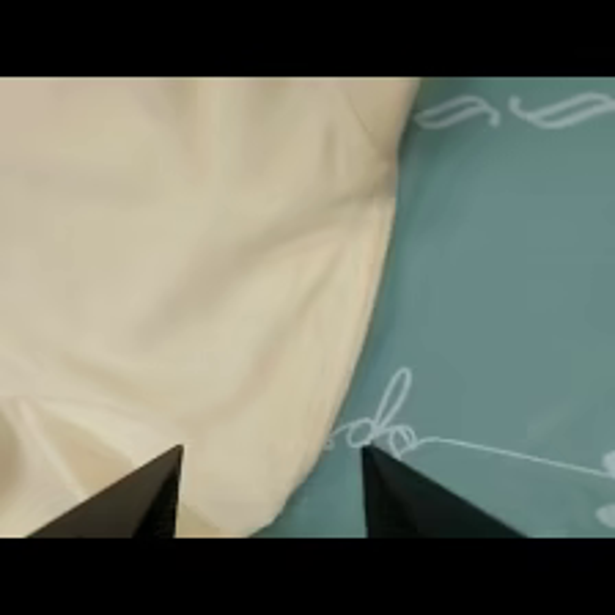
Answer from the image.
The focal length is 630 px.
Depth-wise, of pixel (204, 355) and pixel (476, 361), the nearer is pixel (476, 361).
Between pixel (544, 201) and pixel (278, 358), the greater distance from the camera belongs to pixel (278, 358).
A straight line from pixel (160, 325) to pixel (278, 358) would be 6.3 cm long.
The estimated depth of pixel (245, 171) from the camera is 25.0 cm.
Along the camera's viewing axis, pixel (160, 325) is 30.1 cm out.
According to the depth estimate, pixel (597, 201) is 19.8 cm from the camera.
